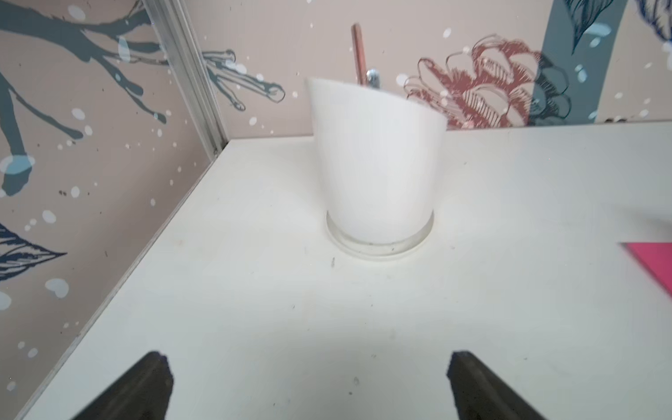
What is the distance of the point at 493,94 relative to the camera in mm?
481

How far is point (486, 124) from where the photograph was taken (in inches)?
19.89

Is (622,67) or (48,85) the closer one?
(48,85)

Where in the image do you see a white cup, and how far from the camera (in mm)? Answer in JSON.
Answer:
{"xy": [379, 164], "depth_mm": 227}

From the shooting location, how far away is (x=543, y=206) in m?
0.34

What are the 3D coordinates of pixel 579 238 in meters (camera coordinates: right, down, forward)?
(0.232, 0.025, 0.310)

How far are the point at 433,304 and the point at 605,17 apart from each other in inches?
17.08

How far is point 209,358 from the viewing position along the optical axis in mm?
261

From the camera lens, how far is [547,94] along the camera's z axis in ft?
1.55

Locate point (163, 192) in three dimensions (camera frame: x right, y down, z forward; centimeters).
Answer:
(-29.0, -2.8, 47.7)

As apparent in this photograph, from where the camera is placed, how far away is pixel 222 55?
496 mm

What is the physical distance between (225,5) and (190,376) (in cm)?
48.3

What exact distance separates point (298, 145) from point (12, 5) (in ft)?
1.21

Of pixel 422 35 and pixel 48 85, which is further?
pixel 422 35

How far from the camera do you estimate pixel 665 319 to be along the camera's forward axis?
0.823 feet

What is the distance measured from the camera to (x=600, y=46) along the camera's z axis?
431 mm

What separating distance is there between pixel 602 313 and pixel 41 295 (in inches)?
21.23

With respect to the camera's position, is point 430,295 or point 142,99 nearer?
point 430,295
